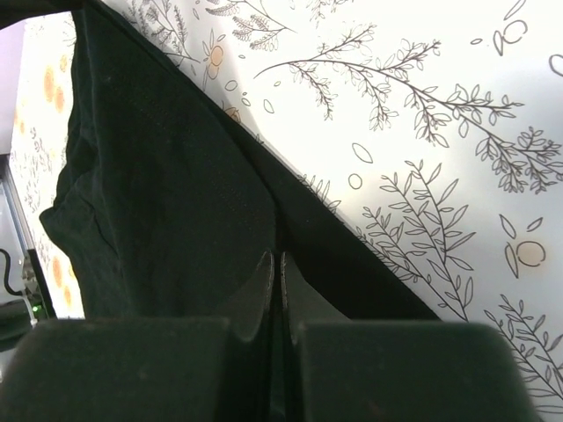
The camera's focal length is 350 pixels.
**Question:** In this picture, how far from the camera is the spot at <410, 297>?
**Answer:** About 0.123 m.

**Question:** The spot at <203, 134> is less than 0.26 m from camera, true?
**Answer:** Yes.

**Question:** What's the distance between the spot at <203, 134> and the spot at <497, 132>?
**Answer:** About 0.138 m.

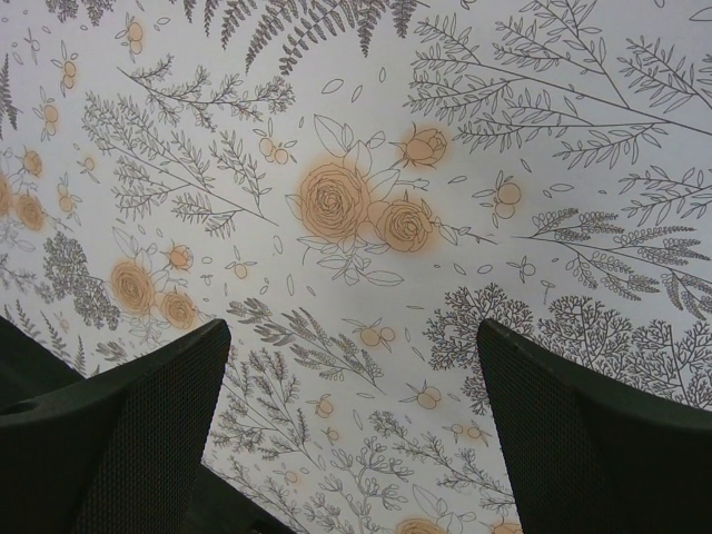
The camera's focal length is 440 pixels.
**Question:** In this picture, how far from the camera is the spot at <132, 282>?
**Answer:** About 0.306 m.

**Question:** The spot at <73, 328> is less than 0.5 m from camera, true?
**Answer:** Yes.

**Question:** What's the distance between the spot at <318, 197> and the spot at <73, 328>?
**Answer:** About 0.249 m.

